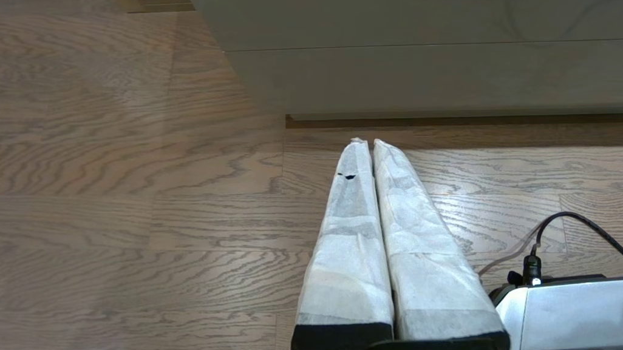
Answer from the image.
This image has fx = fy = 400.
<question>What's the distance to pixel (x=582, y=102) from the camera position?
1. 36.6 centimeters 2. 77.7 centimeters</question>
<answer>2.</answer>
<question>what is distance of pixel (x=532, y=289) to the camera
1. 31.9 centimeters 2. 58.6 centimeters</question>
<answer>2.</answer>
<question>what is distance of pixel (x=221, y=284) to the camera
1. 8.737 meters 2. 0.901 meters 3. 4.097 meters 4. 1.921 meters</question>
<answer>2.</answer>
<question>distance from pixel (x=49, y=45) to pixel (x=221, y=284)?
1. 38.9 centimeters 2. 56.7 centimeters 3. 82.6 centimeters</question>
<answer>3.</answer>
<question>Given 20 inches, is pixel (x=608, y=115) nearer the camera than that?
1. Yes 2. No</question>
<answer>2.</answer>
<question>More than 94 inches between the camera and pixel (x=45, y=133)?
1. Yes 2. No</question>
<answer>2.</answer>
